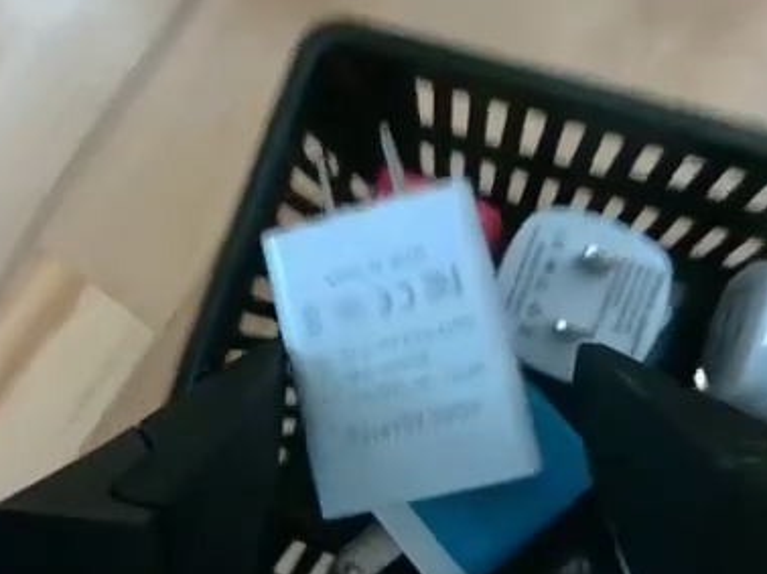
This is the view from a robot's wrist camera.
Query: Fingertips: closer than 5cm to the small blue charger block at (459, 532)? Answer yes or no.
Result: yes
